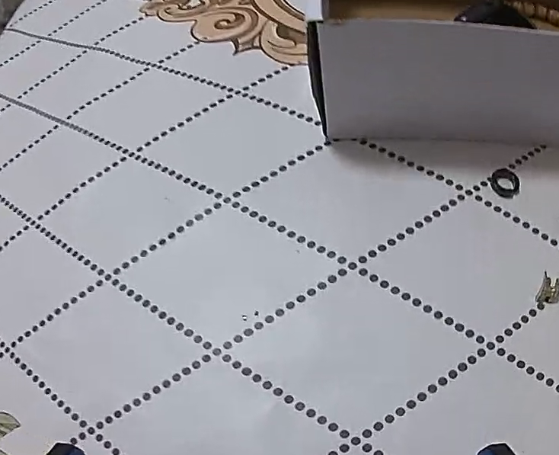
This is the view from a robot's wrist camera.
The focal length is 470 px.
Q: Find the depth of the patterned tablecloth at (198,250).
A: roughly 0.193 m
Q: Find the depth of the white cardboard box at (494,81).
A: roughly 0.166 m
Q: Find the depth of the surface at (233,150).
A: roughly 0.216 m
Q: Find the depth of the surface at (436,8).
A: roughly 0.248 m
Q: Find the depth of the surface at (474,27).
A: roughly 0.143 m
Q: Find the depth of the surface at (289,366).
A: roughly 0.165 m
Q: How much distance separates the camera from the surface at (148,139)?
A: roughly 0.228 m
